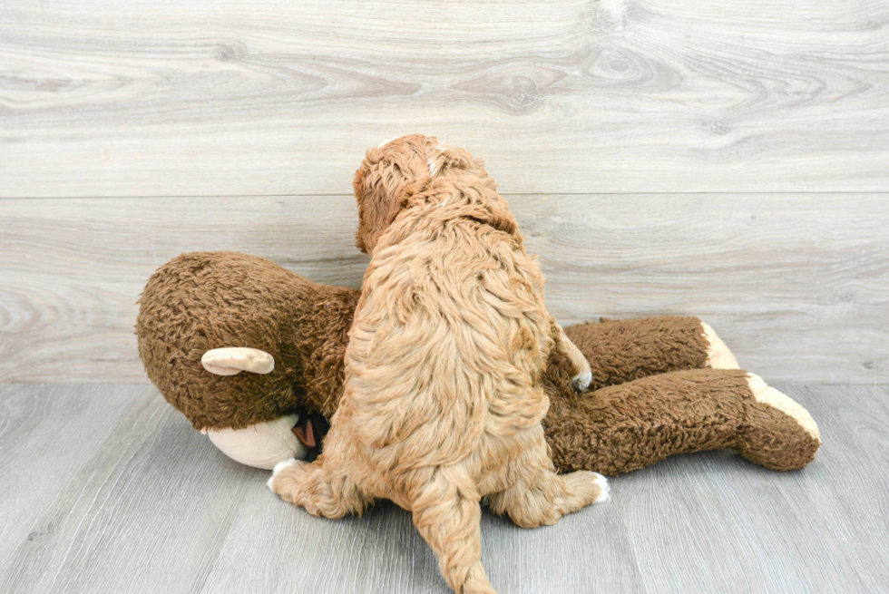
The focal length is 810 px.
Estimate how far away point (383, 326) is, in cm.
55.8
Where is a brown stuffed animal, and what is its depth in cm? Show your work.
Location: (299, 345)
Edge pixels: (136, 328), (816, 426)
Span in the image = √((816 - 136)² + (426 - 328)²) = 687 px
Actual span ≈ 56.0 cm
Distance from the camera = focal length × actual span / span in the image = 810 × 56.0 / 687 = 66.0 cm
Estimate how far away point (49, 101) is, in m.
0.734
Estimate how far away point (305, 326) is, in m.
0.648
